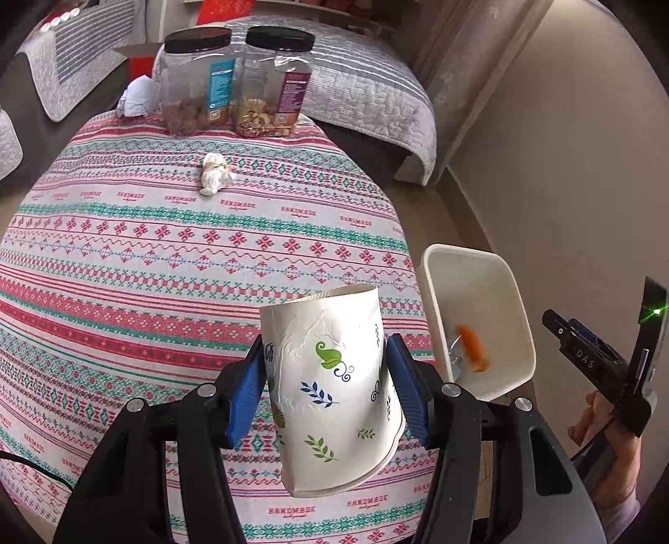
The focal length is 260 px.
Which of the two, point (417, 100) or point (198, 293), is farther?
point (417, 100)

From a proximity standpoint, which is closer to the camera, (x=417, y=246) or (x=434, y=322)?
(x=434, y=322)

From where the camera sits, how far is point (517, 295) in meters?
0.365

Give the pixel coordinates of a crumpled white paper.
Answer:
[137, 98]

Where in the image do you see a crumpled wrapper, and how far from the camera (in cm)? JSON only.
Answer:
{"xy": [215, 178], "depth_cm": 25.7}

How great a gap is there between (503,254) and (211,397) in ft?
2.724

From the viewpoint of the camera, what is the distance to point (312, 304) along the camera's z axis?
0.097 m

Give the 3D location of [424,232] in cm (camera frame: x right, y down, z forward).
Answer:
(29.4, -14.0, 75.6)

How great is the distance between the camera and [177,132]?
11.32 inches

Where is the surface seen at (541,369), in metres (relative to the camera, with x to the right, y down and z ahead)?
(0.602, 0.263, 0.512)

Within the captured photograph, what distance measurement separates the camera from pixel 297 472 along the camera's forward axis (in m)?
0.086

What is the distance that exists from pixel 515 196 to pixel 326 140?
0.612 metres

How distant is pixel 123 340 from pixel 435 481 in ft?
0.823

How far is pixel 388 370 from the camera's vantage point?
111mm

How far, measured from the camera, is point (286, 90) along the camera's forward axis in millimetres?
279

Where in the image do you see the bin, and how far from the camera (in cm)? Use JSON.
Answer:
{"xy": [518, 301], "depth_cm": 36.3}

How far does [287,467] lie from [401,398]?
2.29 inches

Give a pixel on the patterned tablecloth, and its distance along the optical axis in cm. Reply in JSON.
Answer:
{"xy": [167, 258], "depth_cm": 22.3}

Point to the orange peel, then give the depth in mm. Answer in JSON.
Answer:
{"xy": [472, 347], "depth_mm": 453}

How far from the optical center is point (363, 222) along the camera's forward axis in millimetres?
317

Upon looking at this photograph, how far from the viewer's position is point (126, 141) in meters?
0.258

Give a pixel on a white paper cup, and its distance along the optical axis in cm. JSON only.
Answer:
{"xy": [330, 393], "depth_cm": 9.3}

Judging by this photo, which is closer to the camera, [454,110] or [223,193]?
[223,193]
